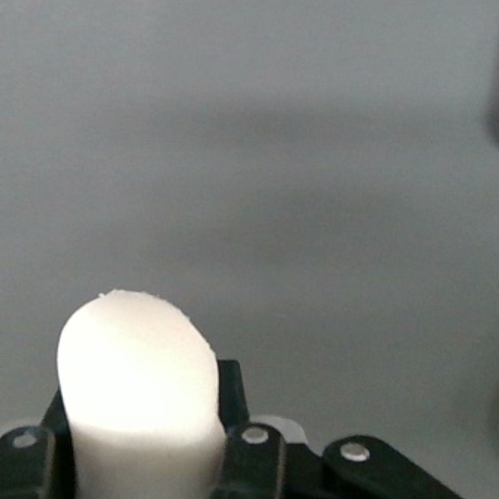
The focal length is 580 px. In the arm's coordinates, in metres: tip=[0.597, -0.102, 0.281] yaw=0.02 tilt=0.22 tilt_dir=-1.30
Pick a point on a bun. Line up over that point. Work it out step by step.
Bun: pixel (139, 410)
Where the gripper would land: (155, 170)
Gap right in the picture: about -0.002 m
Gap up in the picture: about 0.030 m, after correcting for the viewing angle (in raw pixels, the point is below the landing spot)
Picture right, in the arm's axes = (cos(yaw), sin(yaw)) = (cos(0.02), sin(0.02)) = (1.000, 0.020)
Picture up, in the arm's axes = (-sin(yaw), cos(yaw)) = (-0.020, 1.000)
Move = gap right * picture right + gap up * picture up = -0.002 * (1.000, 0.020) + 0.030 * (-0.020, 1.000) = (-0.003, 0.030) m
Goal = tip + move = (0.597, -0.102) + (-0.003, 0.030) = (0.594, -0.072) m
Length of the move = sqrt((-0.003)^2 + 0.030^2) = 0.030 m
Lined up before moving (within 0.02 m)? 0.030 >= 0.02, so no
